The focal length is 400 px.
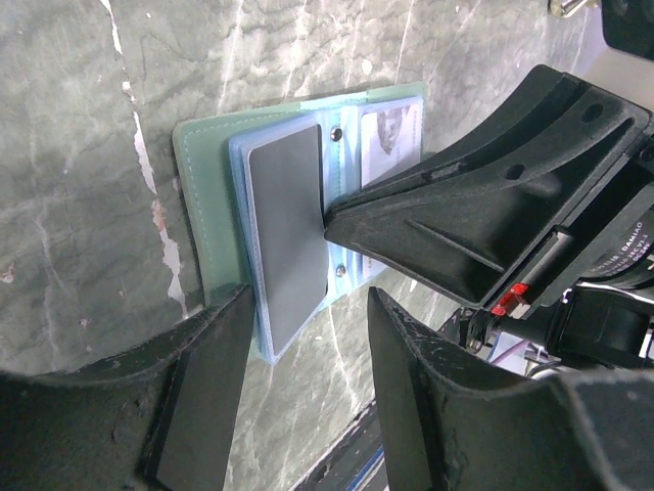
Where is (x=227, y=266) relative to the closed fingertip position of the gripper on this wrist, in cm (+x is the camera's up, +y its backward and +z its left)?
(1.2, -0.8, 4.0)

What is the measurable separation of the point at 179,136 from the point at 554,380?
0.413ft

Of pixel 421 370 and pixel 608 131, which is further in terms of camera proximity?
pixel 608 131

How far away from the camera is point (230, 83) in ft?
0.46

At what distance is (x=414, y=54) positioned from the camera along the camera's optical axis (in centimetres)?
22.0

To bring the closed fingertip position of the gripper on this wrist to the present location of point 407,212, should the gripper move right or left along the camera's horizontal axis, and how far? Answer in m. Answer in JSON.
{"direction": "right", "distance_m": 0.034}

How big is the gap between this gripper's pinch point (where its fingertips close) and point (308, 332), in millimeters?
67

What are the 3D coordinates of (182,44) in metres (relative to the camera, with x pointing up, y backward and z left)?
(0.063, -0.122, 0.044)

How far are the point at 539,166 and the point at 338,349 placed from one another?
147 millimetres

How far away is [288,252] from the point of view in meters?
0.17

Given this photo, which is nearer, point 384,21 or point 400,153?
point 384,21

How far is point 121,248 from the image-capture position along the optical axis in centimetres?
12.5

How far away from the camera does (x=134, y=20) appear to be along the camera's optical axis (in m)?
0.11

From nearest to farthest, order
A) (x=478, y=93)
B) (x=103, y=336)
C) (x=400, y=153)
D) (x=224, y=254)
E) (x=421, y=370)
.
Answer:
(x=421, y=370), (x=103, y=336), (x=224, y=254), (x=400, y=153), (x=478, y=93)

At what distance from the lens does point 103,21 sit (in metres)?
0.10

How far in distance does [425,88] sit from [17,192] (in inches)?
8.26

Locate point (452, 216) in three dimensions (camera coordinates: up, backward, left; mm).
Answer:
(14, -173, -55)

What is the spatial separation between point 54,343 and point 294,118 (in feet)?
0.37

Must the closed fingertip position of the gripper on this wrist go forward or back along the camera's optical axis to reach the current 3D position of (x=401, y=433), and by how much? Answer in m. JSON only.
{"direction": "back", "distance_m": 0.067}

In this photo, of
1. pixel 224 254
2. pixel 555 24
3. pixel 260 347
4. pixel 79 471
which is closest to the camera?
pixel 79 471

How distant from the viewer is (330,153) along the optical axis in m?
0.18

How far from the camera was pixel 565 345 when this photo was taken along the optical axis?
38.9cm

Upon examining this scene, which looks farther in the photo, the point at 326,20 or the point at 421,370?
the point at 326,20

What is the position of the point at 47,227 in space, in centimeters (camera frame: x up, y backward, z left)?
(0.6, -10.8, 7.6)

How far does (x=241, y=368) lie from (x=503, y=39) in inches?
12.36

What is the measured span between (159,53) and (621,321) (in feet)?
1.41

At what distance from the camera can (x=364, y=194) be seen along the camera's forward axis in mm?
183
